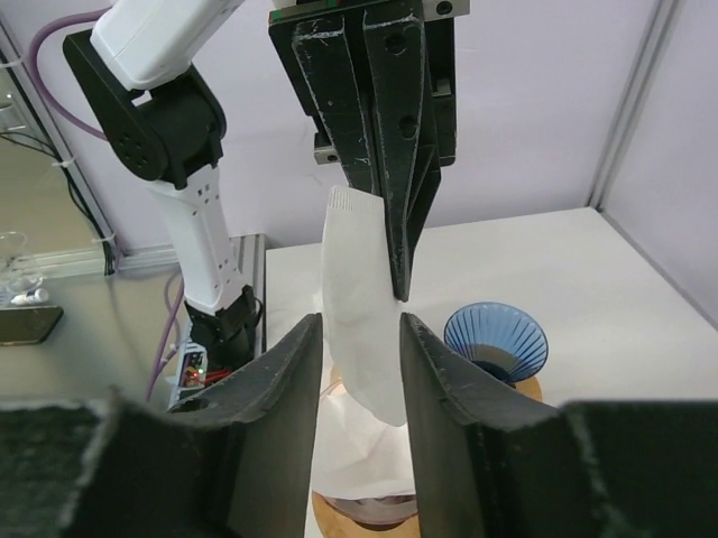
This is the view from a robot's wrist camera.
The photo places pixel (35, 181) at a depth of 76.5 cm.
The z-distance from the camera to pixel (515, 441) is 4.3 cm.
Along the camera's viewing axis, pixel (127, 263) is 86.2 cm out.
The segment joining pixel (669, 200) and pixel (515, 441) has a length of 90.6 cm.
Pixel (629, 261) is at a depth of 80.4 cm.
Measured from the camera, pixel (83, 145) is 73.9 cm away.
